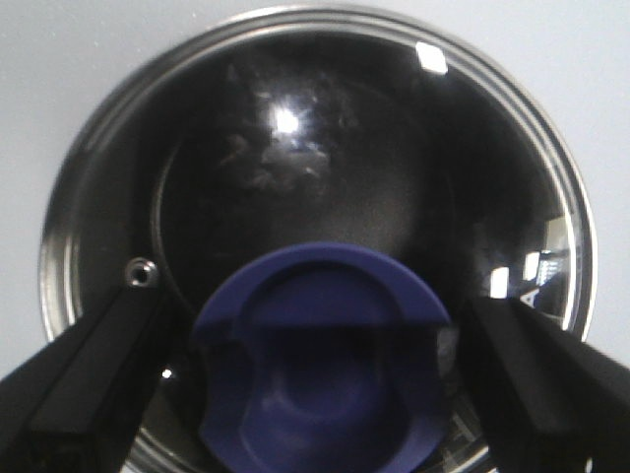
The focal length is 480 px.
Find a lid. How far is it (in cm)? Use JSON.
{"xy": [296, 125], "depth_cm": 22.5}
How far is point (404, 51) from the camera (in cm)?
16.0
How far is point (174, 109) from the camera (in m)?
0.185
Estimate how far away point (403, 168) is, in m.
0.235
